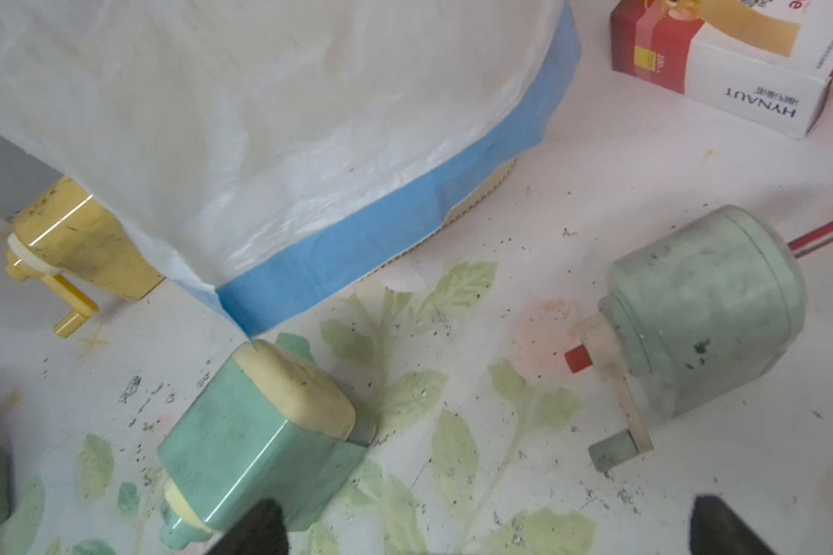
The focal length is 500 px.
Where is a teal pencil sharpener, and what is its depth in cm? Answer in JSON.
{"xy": [265, 441], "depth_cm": 21.1}
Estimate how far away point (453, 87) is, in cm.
17.3
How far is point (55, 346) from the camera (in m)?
0.37
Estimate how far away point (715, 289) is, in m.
0.18
